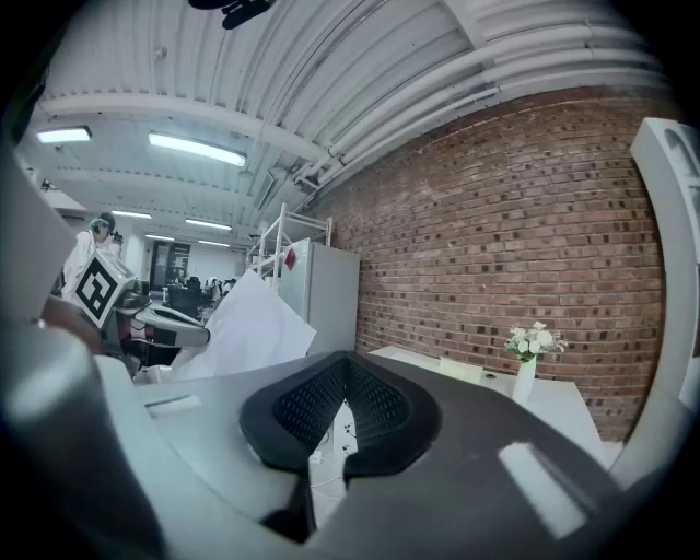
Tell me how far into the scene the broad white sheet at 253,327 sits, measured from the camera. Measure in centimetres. 23.0
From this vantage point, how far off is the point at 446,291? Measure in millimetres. 967
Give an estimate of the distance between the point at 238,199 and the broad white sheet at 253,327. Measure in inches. 154.9
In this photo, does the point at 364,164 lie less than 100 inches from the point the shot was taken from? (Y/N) Y
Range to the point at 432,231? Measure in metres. 1.073
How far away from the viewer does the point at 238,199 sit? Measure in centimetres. 298.1
